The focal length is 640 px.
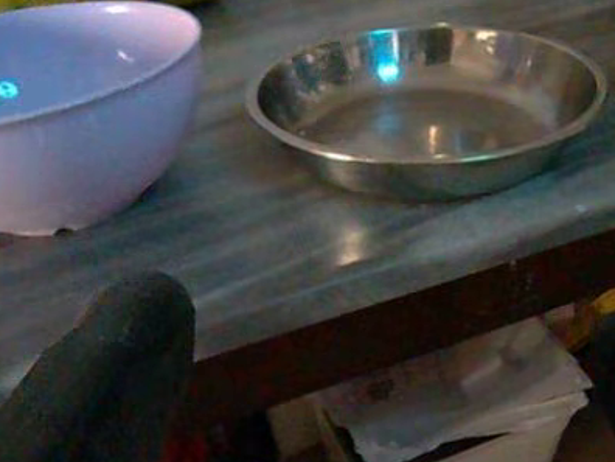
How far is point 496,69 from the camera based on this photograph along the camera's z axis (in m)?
0.322

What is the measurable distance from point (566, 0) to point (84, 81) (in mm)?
346

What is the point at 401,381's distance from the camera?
753 mm

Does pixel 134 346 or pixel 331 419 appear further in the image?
pixel 331 419

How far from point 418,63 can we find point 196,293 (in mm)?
186

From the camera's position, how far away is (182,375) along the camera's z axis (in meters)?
0.097

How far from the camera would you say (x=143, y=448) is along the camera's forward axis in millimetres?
80

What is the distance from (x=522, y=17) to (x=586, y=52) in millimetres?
81

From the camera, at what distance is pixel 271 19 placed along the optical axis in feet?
1.612

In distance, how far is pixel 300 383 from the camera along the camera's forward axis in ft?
0.796

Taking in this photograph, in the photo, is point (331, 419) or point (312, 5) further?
point (331, 419)

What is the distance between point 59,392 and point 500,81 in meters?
0.297

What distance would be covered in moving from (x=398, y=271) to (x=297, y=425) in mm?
759

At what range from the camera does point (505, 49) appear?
0.321 m

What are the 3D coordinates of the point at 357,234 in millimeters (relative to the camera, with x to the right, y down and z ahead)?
(20, 1, 242)

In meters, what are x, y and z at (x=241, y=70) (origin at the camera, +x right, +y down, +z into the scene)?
(-0.040, -0.098, 0.398)

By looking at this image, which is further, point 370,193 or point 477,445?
point 477,445

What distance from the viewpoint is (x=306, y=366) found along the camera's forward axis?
0.237m

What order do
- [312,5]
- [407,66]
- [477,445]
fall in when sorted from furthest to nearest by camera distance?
1. [477,445]
2. [312,5]
3. [407,66]

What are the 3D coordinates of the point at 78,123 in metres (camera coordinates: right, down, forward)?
(-0.073, -0.034, 0.209)

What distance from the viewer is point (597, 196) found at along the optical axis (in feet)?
0.807

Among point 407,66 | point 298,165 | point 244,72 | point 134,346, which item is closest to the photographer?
point 134,346

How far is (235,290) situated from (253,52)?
0.247 metres
